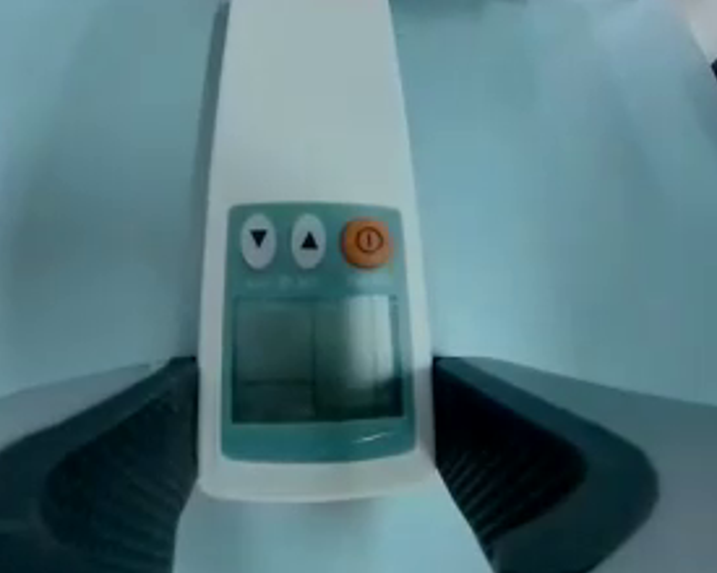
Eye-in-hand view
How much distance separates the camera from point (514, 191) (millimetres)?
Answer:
133 millimetres
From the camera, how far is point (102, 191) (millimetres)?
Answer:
105 millimetres
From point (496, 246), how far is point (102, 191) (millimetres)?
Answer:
128 millimetres
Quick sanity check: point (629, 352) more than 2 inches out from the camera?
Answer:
Yes
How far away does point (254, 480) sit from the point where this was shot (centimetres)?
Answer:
8.9 centimetres
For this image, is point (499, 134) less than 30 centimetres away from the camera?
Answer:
Yes
